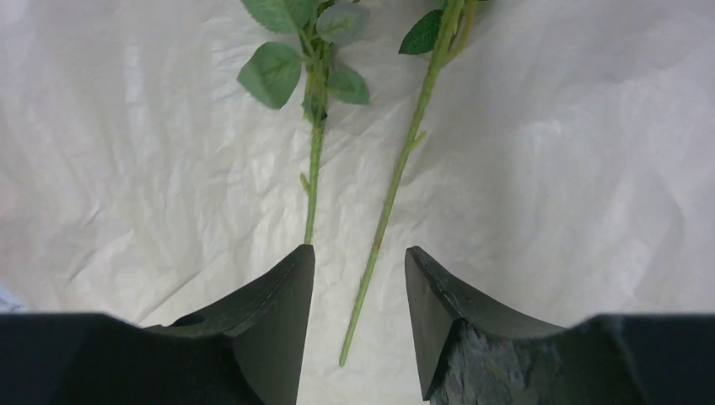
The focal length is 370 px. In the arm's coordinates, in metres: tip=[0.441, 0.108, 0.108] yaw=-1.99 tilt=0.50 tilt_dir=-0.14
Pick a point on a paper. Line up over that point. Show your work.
Paper: at (557, 196)
Where the gripper would land: (383, 176)
Gap right in the image ≈ 0.110 m
Gap up in the image ≈ -0.008 m
Image right, in the arm's axes = (cos(yaw), sin(yaw)) = (cos(-1.99), sin(-1.99)) = (-0.407, -0.913)
Image up, in the arm's axes = (-sin(yaw), cos(yaw)) = (0.913, -0.407)
Move = gap right * image right + gap up * image up = 0.110 * (-0.407, -0.913) + (-0.008) * (0.913, -0.407) = (-0.052, -0.097) m
Target = tip + move = (0.441, 0.108) + (-0.052, -0.097) = (0.389, 0.011) m
Distance to move = sqrt((-0.052)^2 + (-0.097)^2) = 0.110 m
Lined up before moving (within 0.02 m)? 0.110 >= 0.02, so no
